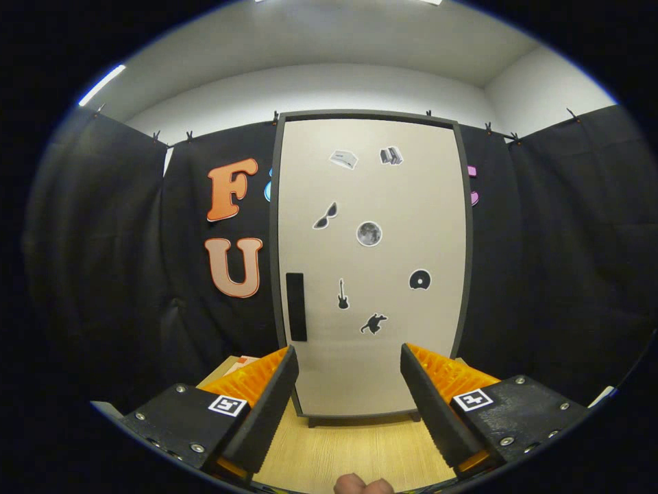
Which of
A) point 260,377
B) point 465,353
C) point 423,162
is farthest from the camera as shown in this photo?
point 465,353

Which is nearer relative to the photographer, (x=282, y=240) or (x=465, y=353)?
(x=282, y=240)

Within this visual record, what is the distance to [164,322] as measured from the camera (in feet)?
2.772

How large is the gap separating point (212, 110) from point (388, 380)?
1.721 m

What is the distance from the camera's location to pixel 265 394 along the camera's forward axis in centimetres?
8.4

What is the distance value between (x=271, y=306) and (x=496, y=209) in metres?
1.155

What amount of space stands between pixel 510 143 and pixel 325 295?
4.178ft

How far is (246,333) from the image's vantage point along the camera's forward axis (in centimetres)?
93.9

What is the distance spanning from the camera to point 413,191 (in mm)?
326

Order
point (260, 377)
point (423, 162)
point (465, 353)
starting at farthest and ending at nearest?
1. point (465, 353)
2. point (423, 162)
3. point (260, 377)

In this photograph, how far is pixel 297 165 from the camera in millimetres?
340

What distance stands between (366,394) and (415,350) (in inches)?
13.08

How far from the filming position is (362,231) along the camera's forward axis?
1.098 feet

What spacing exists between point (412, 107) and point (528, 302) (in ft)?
4.464

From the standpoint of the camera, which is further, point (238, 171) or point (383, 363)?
point (238, 171)

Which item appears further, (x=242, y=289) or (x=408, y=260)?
(x=242, y=289)

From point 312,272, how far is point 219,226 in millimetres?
773

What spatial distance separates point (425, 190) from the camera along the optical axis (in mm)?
324

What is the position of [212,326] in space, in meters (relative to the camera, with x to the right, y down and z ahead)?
(-0.604, 0.448, 0.966)

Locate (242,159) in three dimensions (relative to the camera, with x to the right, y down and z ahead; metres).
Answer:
(-0.407, -0.467, 0.922)

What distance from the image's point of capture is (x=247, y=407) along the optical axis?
0.067m

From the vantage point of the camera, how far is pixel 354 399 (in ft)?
1.144

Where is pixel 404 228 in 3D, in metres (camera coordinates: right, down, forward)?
(0.115, -0.033, 0.329)
